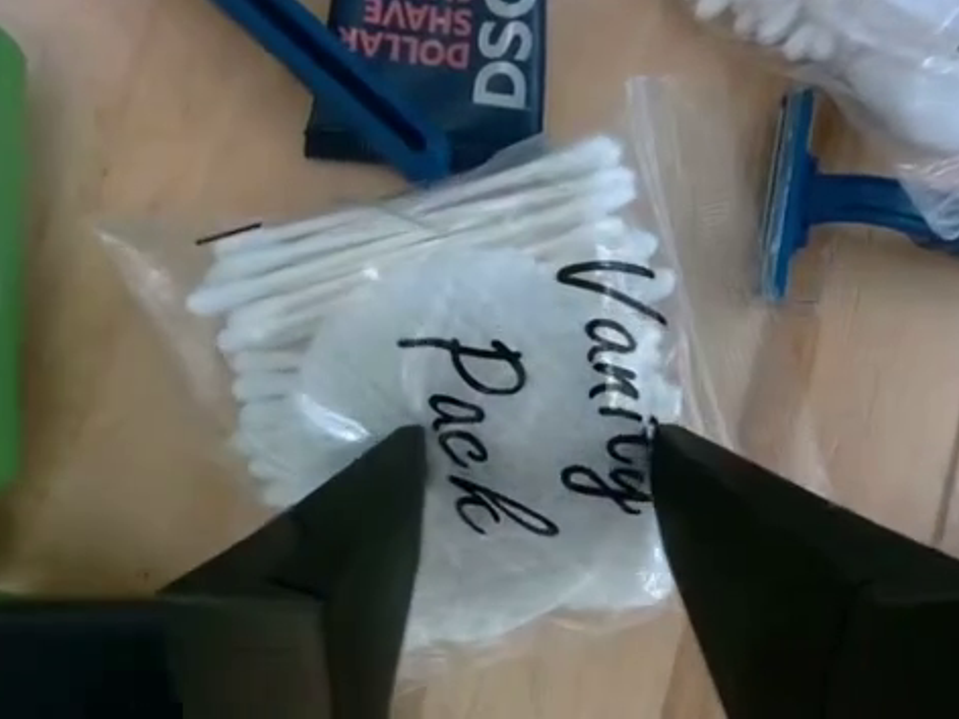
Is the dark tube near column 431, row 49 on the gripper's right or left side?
left
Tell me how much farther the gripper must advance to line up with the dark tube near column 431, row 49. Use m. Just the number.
0.039
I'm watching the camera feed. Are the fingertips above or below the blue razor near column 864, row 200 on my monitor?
below
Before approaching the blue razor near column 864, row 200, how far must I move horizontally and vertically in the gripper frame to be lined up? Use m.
right by 0.057, up by 0.039
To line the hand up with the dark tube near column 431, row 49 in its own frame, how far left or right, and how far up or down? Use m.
left by 0.021, up by 0.065
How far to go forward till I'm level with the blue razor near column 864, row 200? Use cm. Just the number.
2.4
